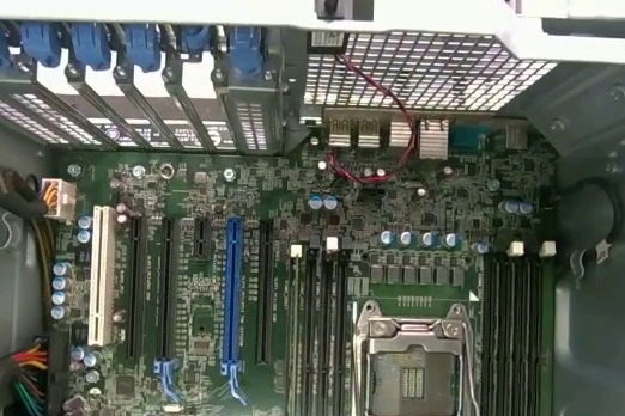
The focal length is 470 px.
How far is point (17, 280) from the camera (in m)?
0.275
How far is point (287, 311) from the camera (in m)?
0.302
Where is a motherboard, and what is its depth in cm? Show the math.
Pixel: (246, 300)
Opposite edges: (64, 327), (552, 320)
Apparent span = √((552 − 64)² + (327 − 320)²) = 488 px
Physical span ≈ 31.4 cm
Depth = focal length × physical span ÷ apparent span = 470 × 31.4 ÷ 488 = 30.2 cm
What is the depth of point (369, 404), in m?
0.296
